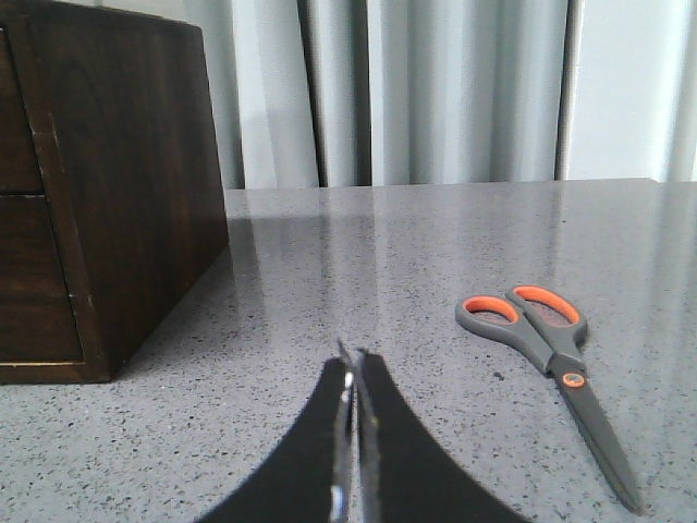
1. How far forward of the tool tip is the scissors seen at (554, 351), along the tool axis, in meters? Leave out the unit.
0.17
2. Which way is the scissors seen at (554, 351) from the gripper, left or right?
right
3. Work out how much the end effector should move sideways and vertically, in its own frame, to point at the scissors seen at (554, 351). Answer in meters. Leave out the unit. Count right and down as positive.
(0.12, 0.09)
